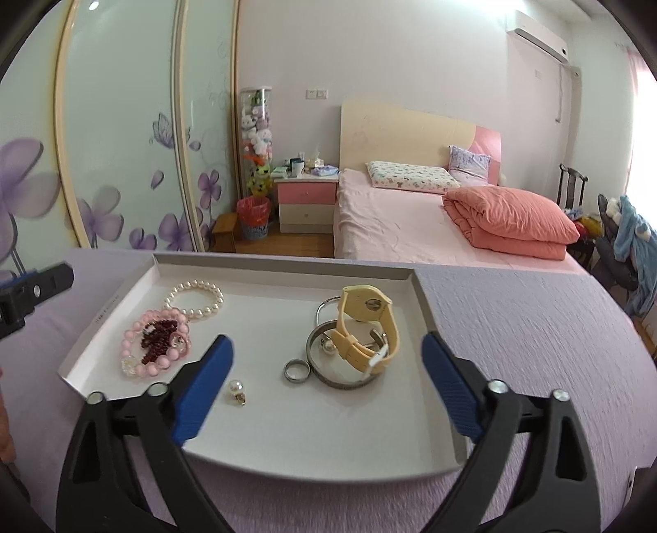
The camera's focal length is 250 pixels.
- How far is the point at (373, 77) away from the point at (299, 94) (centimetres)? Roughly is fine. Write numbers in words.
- sixty-one centimetres
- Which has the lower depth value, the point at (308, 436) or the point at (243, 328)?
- the point at (308, 436)
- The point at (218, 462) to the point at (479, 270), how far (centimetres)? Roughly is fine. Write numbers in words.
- thirty-eight centimetres
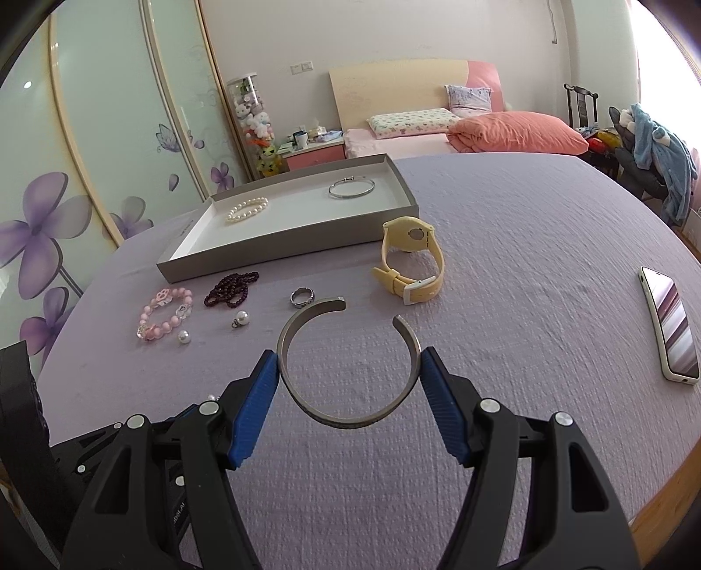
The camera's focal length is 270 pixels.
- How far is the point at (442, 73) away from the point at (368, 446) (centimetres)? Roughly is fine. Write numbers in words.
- two hundred forty-nine centimetres
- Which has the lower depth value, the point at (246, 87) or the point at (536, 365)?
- the point at (536, 365)
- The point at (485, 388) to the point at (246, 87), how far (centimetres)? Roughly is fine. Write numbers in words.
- two hundred twenty-eight centimetres
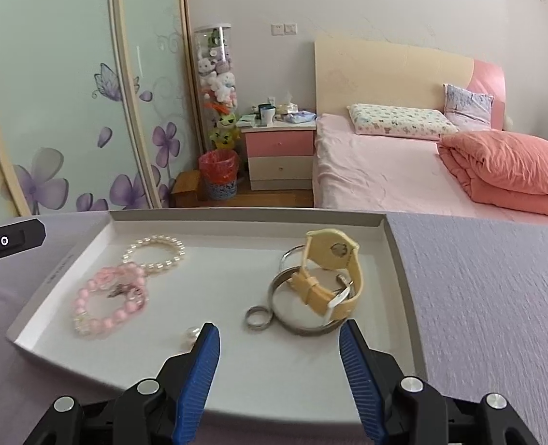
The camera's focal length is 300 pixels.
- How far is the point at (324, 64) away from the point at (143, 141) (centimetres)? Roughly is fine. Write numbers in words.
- one hundred twenty-seven centimetres
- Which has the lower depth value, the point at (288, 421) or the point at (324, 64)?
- the point at (288, 421)
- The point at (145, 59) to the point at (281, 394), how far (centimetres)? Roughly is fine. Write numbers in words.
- one hundred seventy-three centimetres
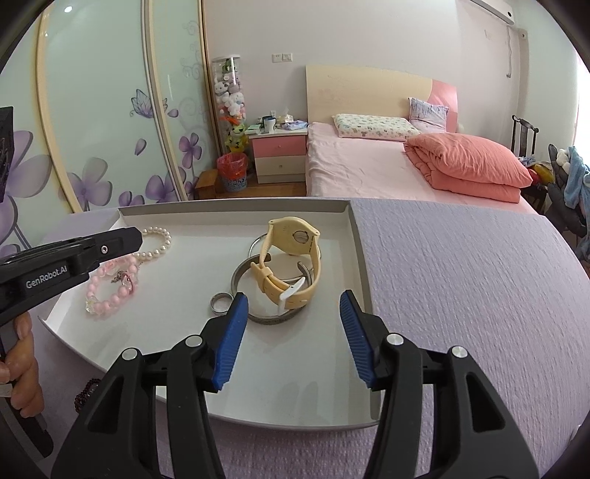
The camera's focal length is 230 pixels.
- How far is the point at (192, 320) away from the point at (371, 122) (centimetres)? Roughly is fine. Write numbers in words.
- one hundred seventy-eight centimetres
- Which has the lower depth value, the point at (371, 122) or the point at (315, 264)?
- the point at (315, 264)
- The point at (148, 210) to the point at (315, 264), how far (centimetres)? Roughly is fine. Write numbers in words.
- twenty-four centimetres
